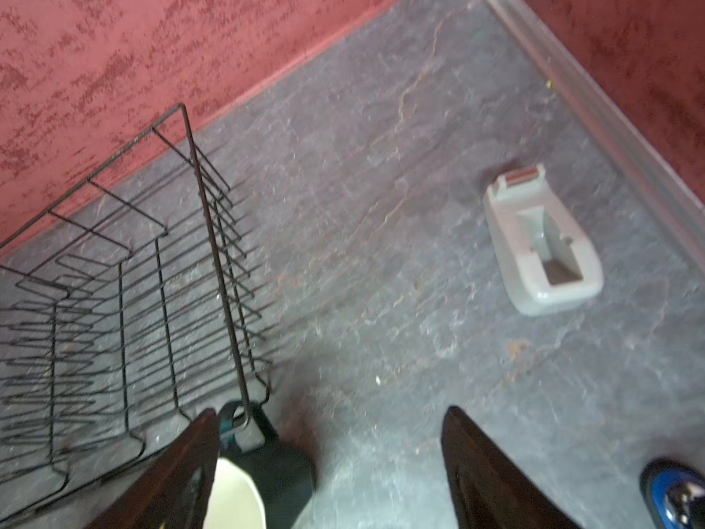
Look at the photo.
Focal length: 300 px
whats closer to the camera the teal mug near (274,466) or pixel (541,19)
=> the teal mug near (274,466)
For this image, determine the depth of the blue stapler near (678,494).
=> approximately 22.6 centimetres
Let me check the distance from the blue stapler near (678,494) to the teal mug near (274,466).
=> approximately 28.6 centimetres
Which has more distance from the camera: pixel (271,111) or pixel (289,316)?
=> pixel (271,111)
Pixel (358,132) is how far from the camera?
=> approximately 38.9 centimetres
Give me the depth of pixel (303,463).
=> approximately 28.4 centimetres
